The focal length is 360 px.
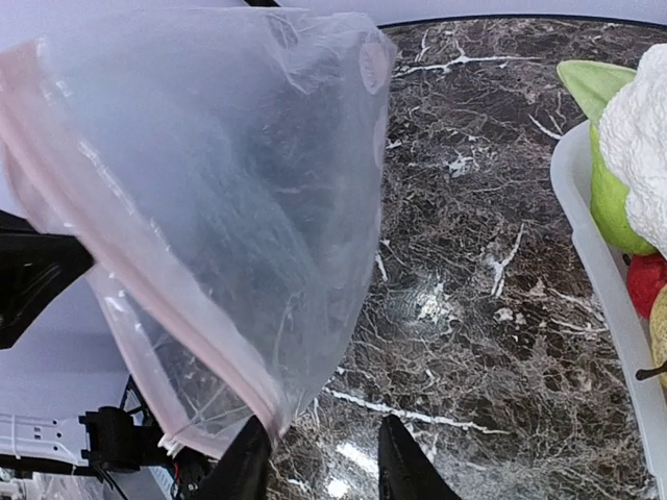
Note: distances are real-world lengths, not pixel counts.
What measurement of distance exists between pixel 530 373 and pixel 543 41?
36.8 centimetres

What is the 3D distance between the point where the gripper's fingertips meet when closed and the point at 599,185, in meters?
0.200

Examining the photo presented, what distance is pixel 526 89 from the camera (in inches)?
12.50

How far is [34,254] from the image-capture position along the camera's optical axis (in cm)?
12.5

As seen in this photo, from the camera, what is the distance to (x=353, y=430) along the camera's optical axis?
1.027 ft

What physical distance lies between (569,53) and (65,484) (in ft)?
3.658

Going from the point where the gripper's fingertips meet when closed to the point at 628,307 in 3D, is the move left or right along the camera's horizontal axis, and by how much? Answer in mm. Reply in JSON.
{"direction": "right", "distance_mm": 156}

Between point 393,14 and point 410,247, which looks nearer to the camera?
point 410,247

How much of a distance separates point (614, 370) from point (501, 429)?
0.334ft

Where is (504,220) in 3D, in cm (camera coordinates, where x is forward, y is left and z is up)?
(29.6, -16.5, 2.7)

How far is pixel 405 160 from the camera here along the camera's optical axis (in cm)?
38.6

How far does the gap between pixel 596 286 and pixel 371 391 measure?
226mm

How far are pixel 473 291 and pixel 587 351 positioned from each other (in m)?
0.114

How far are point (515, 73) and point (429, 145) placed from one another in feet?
0.451

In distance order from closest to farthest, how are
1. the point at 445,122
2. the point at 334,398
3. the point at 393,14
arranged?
the point at 334,398 → the point at 445,122 → the point at 393,14

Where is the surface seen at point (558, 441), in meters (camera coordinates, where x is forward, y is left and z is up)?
(0.205, -0.180, -0.146)

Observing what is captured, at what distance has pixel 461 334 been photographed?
287 millimetres

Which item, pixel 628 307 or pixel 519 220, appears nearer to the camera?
pixel 628 307

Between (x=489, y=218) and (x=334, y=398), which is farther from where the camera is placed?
(x=334, y=398)

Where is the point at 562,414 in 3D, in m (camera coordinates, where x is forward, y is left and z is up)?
(0.212, -0.183, -0.125)

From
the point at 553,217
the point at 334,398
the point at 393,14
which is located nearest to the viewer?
the point at 553,217

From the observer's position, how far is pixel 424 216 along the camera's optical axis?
349mm

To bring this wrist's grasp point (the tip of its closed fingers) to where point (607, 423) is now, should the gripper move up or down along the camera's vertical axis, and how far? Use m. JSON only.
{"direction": "down", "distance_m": 0.078}

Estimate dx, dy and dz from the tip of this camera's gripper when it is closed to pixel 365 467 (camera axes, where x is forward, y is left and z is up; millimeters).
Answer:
(198, -39, -151)

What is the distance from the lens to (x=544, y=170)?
28.4cm

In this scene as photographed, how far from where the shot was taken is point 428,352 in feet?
0.981

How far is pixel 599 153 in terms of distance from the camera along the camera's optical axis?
16.0cm
